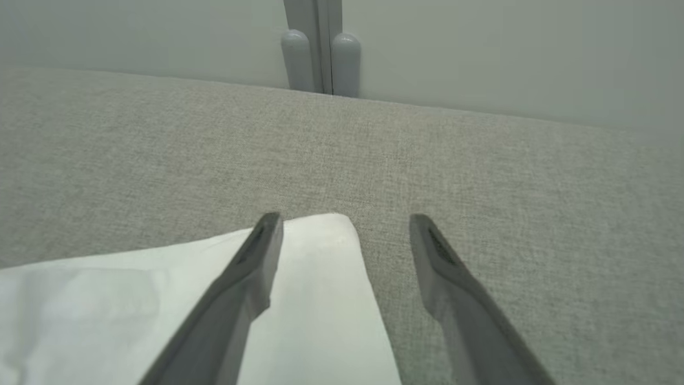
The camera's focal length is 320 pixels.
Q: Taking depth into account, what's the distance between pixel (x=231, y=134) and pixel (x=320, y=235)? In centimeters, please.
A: 9.4 cm.
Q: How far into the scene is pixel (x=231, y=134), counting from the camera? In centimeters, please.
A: 19.7 cm.
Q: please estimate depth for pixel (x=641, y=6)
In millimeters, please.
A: 327 mm.
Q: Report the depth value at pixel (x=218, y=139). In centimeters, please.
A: 19.5 cm.
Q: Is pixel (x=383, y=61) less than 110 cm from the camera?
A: Yes.
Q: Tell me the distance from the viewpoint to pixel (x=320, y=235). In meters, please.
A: 0.149 m.
